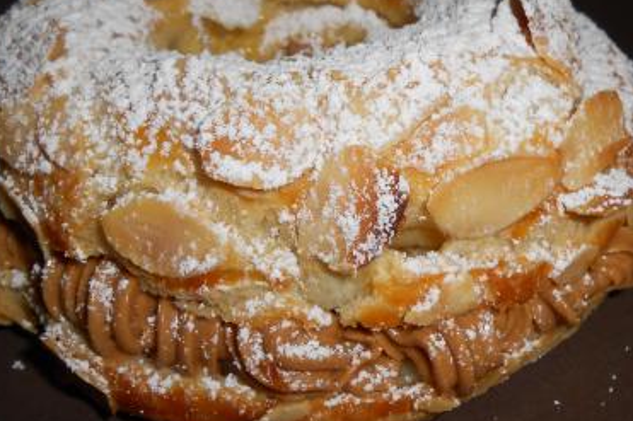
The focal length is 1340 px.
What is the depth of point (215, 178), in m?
0.171
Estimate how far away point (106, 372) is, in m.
0.181
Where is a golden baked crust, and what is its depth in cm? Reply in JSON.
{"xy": [301, 164], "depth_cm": 17.2}
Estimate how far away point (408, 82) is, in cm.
17.7
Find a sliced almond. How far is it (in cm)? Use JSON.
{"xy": [492, 195], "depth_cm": 17.5}
